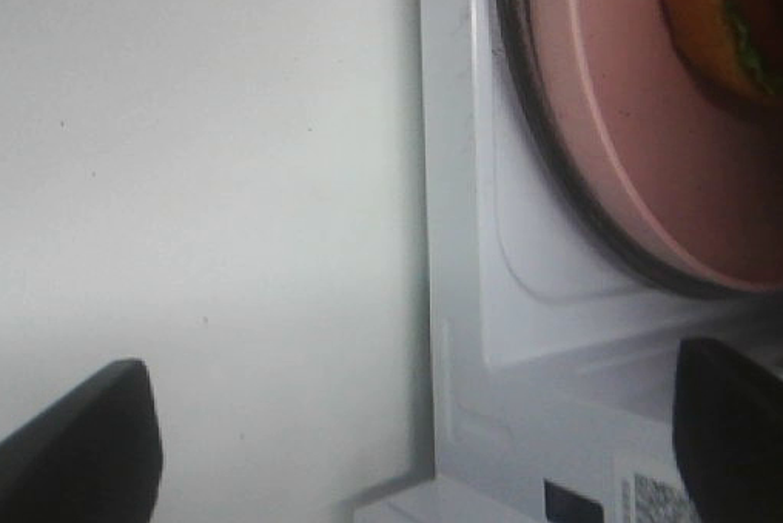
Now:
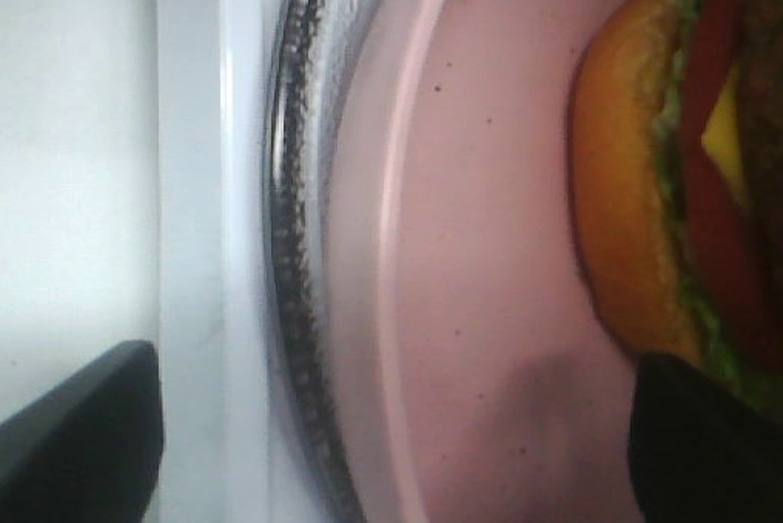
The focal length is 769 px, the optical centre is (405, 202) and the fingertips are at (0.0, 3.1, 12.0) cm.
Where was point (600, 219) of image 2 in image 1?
out of view
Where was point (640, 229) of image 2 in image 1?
out of view
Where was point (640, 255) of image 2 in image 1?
out of view
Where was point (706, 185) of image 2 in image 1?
out of view
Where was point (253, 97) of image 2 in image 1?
out of view
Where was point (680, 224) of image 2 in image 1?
out of view
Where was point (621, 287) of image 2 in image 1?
[689, 14]
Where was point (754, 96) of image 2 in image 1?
out of view
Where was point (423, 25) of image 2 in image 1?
out of view
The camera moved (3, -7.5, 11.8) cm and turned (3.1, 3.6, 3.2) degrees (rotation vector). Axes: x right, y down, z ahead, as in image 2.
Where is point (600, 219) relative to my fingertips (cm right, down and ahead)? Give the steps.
Same point in image 1: out of view, so can't triangulate
Depth ≈ 16.5 cm
Right of the camera = (x − centre x) × depth / focal length = (600 − 405) × 16.5 / 769 = 4.2 cm
Down from the camera = (y − centre y) × depth / focal length = (219 − 202) × 16.5 / 769 = 0.4 cm
From the fingertips = (right, down, depth) − fingertips = (4.2, 0.4, 16.5) − (0.0, 3.1, 12.0) = (4.2, -2.7, 4.5) cm
Would the fingertips close on that exact spot? no
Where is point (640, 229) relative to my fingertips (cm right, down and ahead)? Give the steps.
Same point in image 1: out of view, so can't triangulate
Depth ≈ 15.8 cm
Right of the camera = (x − centre x) × depth / focal length = (640 − 405) × 15.8 / 769 = 4.8 cm
Down from the camera = (y − centre y) × depth / focal length = (229 − 202) × 15.8 / 769 = 0.6 cm
From the fingertips = (right, down, depth) − fingertips = (4.8, 0.6, 15.8) − (0.0, 3.1, 12.0) = (4.8, -2.5, 3.8) cm
Would the fingertips close on that exact spot? no
